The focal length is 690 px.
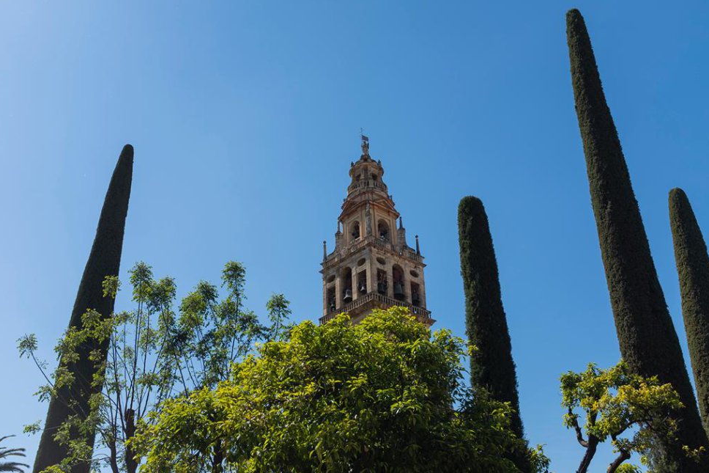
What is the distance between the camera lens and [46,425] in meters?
28.8

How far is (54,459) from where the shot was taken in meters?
27.9

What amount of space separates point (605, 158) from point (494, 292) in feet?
25.3

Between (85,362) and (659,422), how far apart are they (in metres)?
21.6

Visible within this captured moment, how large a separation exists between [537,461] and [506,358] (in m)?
3.52

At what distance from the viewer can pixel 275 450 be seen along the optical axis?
49.7 feet

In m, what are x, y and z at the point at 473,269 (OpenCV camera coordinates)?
(4.54, 1.26, 26.17)

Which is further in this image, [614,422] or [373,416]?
[614,422]

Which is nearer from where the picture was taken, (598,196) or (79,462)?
(79,462)

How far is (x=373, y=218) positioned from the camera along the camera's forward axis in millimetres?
50063

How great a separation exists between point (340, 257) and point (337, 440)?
34927 mm

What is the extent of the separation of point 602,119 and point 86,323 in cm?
2208

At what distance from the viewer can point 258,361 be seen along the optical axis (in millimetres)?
17203

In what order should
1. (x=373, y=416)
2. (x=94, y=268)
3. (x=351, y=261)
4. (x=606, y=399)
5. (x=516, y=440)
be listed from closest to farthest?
(x=373, y=416) → (x=516, y=440) → (x=606, y=399) → (x=94, y=268) → (x=351, y=261)

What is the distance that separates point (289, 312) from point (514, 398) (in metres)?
8.19

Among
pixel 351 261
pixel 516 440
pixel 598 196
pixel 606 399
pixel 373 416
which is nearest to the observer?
pixel 373 416

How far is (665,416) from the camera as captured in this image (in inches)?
835

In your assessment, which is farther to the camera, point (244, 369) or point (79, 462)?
point (79, 462)

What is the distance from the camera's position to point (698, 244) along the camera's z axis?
109 ft

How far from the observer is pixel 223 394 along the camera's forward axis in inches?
673

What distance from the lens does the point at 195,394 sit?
17.4 metres

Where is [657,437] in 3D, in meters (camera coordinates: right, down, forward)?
(9.17, 6.08, 20.75)

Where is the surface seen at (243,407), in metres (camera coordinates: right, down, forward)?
(-2.62, 4.03, 16.20)
